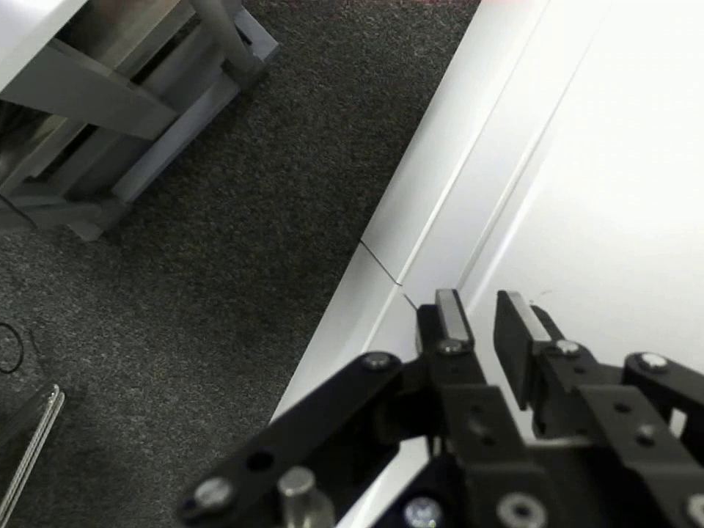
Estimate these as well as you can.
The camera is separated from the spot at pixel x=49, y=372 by 131.6 centimeters.
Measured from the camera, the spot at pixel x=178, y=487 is 138.5 centimeters away.
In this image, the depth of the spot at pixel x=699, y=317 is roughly 33.1 centimeters.
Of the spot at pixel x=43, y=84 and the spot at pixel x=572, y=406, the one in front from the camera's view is the spot at pixel x=572, y=406.
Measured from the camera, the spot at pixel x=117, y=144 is 112.1 centimeters away.
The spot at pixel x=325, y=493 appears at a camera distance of 9.6 centimeters.
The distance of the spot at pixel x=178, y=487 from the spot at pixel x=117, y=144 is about 84.6 centimeters.
